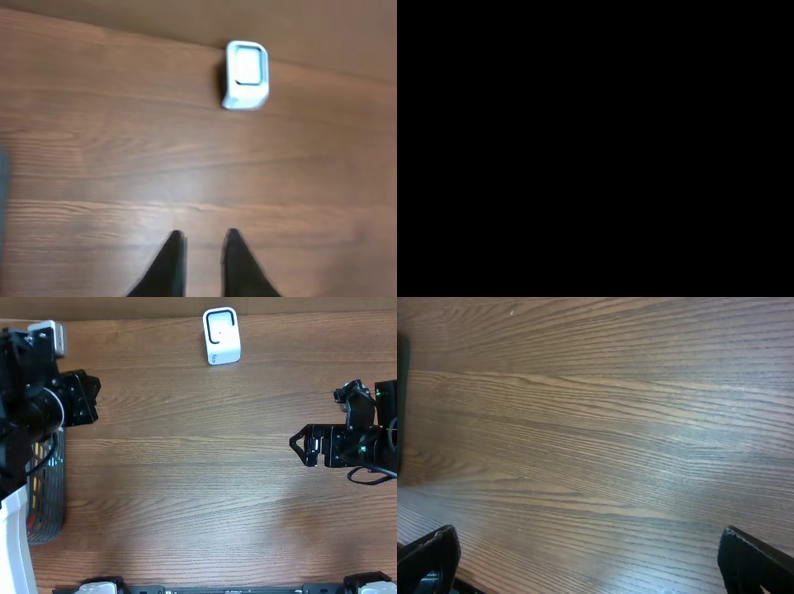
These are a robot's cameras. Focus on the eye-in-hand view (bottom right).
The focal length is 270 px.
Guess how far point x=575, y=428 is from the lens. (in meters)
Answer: 0.388 m.
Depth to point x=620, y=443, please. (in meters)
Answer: About 0.360 m.
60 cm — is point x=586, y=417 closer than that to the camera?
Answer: yep
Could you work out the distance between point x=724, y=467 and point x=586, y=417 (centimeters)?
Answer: Roughly 18.8 cm in a straight line.
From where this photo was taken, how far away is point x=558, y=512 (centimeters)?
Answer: Roughly 39.3 cm.
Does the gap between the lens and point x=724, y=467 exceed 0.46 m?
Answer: nope
